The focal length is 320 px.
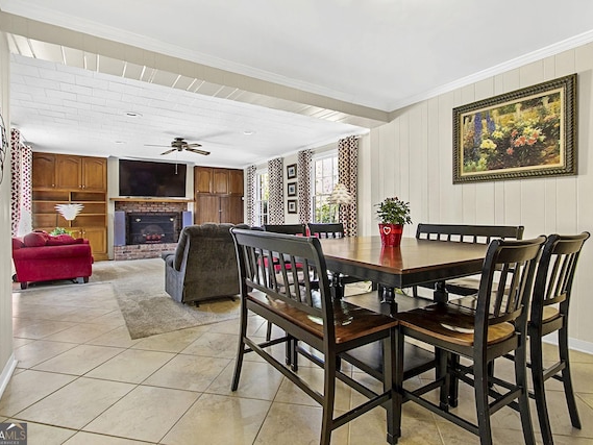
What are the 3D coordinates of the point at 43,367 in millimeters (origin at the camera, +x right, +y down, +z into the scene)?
(-1825, 1043, 2315)

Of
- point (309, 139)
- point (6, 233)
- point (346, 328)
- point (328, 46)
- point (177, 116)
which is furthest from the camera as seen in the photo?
point (309, 139)

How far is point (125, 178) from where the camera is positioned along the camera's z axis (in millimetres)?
7953

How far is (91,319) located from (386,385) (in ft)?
10.3

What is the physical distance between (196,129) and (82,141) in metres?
2.57

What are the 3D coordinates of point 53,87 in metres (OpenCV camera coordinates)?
(-2.71, -1.51, 3.59)

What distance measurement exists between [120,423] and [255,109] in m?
3.78

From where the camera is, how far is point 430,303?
2213 mm

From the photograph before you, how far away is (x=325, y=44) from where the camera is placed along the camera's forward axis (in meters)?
2.77

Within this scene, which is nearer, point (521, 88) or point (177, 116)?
point (521, 88)

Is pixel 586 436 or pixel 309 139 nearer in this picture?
pixel 586 436

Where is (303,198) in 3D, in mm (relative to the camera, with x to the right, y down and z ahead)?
(147, -494, 6646)

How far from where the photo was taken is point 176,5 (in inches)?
88.5

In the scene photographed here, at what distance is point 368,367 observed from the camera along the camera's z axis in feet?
5.72

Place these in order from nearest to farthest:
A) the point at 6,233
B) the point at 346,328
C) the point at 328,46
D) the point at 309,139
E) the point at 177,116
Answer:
the point at 346,328
the point at 6,233
the point at 328,46
the point at 177,116
the point at 309,139

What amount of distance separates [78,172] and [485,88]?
8.13m

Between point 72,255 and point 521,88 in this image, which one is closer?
point 521,88

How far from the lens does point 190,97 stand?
3948mm

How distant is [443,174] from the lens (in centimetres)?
372

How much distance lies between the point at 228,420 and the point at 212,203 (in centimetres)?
788

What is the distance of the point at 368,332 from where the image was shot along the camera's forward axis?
4.85 ft

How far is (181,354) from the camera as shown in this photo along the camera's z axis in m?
2.55

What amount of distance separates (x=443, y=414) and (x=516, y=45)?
301 cm
